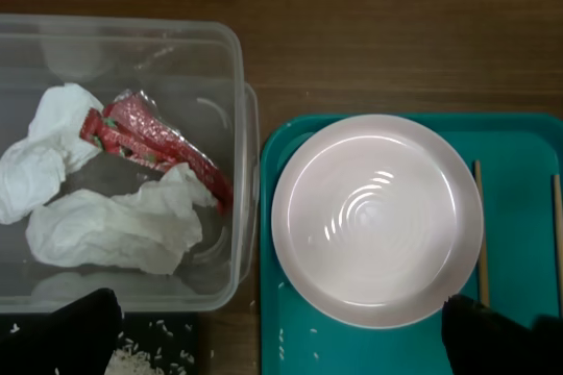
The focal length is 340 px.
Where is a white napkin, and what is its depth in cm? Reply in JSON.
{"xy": [50, 154], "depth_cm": 27.6}
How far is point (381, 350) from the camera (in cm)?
30.9
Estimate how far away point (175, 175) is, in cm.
26.5
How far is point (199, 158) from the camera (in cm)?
28.8
